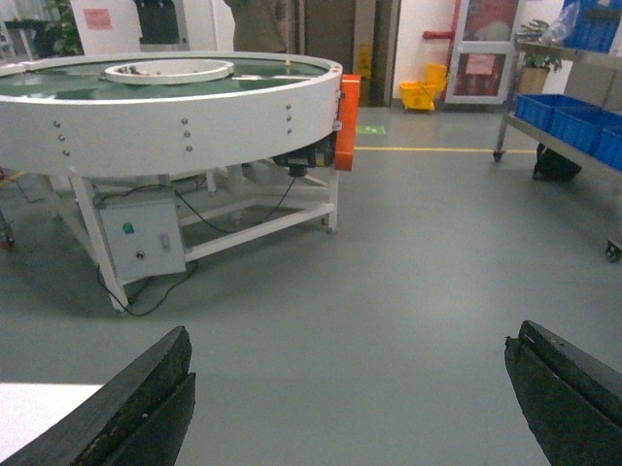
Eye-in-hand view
**What's the camera's distance to the point at (334, 116)? (in meters)**
1.75 m

**distance the point at (102, 409) and the point at (191, 112)
(in meters)**
1.31 m

**State how much farther from the camera the point at (581, 19) is than the point at (262, 98). (in meters)**
1.08 m

**How far back from the lens is the point at (102, 409)? (in meters)**
0.07 m

